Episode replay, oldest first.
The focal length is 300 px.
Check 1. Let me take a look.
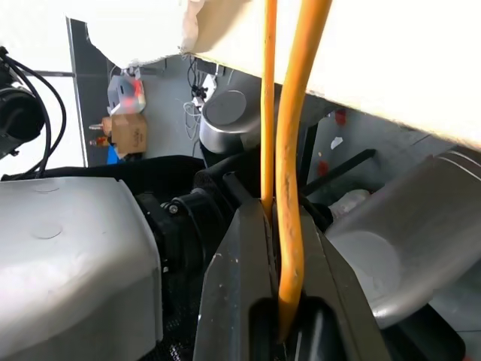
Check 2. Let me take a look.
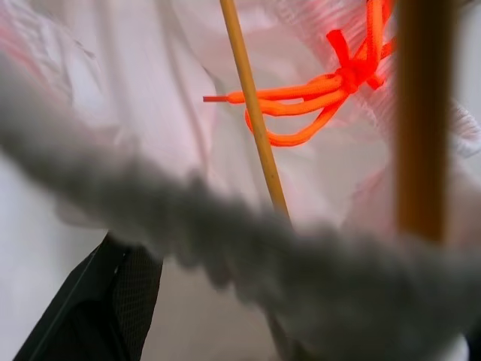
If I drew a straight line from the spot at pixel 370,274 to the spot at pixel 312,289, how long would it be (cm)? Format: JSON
{"answer_cm": 1.9}
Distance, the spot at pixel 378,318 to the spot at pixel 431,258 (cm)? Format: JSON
{"answer_cm": 3.2}
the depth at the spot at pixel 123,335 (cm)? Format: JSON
{"answer_cm": 6.6}
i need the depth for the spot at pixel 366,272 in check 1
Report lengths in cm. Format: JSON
{"answer_cm": 24.3}
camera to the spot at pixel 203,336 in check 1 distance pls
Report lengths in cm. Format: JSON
{"answer_cm": 5.4}
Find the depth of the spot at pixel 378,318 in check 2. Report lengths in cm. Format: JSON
{"answer_cm": 7.6}
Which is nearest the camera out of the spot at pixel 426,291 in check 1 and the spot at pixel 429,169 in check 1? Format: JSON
{"answer": "spot at pixel 426,291 in check 1"}
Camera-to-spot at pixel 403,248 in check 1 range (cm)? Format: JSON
{"answer_cm": 23.8}
